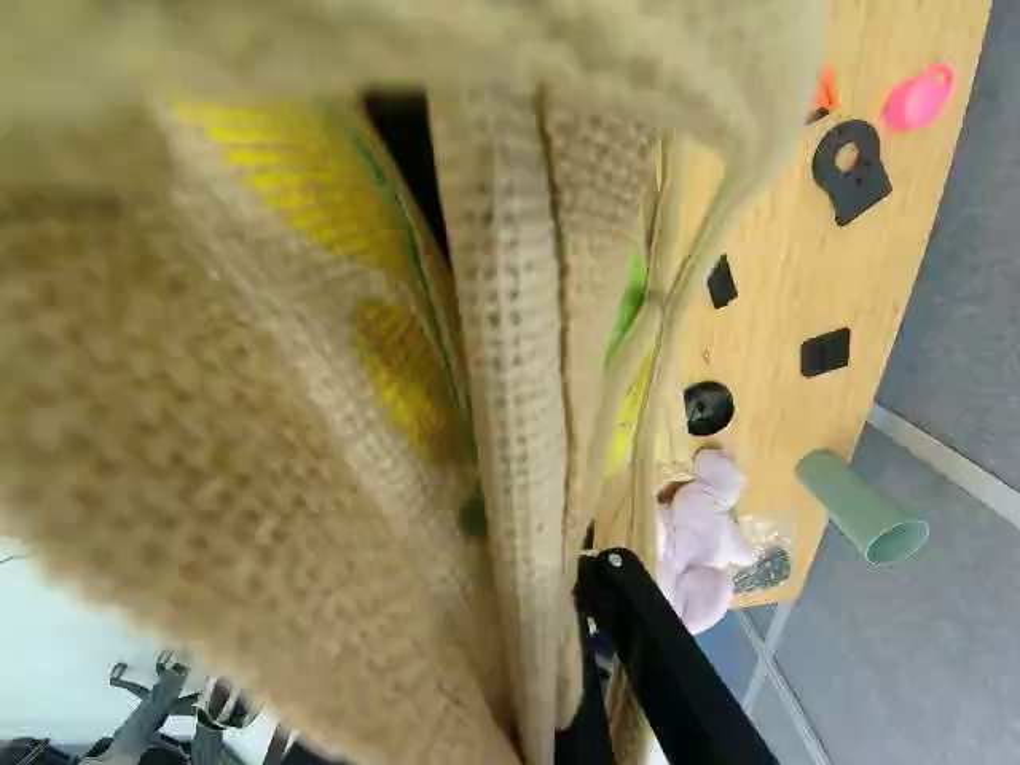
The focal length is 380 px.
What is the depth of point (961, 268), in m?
0.48
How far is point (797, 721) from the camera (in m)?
1.03
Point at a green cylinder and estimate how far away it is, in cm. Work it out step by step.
Pixel: (886, 534)
Endpoints: (842, 529), (872, 488)
Apparent size = sqrt((872 - 842)^2 + (529 - 488)^2) = 51 px
True size: about 7.3 cm
Depth = focal length * true size / apparent size = 380 * 7.3 / 51 = 54.4 cm
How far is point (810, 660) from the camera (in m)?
0.93
